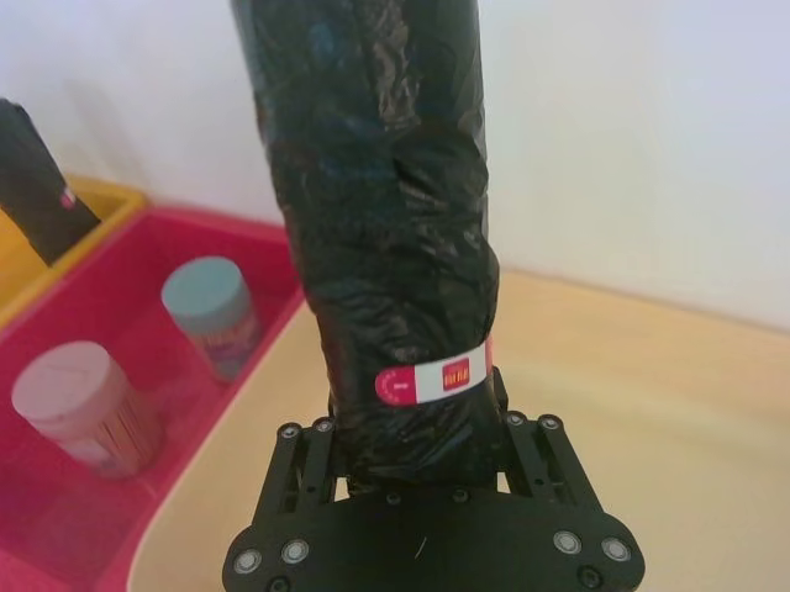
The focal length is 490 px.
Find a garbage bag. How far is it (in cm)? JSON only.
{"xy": [368, 85], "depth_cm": 8.3}
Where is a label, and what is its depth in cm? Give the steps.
Location: (435, 381)
Opposite edges: (378, 394), (490, 362)
Span in pixels = sqrt((490 - 378)**2 + (394 - 362)**2) = 116 px
Physical span ~ 2.9 cm
Depth = focal length * physical span / span in pixels = 490 * 2.9 / 116 = 12.2 cm
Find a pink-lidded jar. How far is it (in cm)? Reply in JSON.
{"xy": [75, 395], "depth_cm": 25.0}
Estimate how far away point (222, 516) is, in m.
0.243
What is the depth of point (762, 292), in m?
0.251
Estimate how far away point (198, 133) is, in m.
0.332
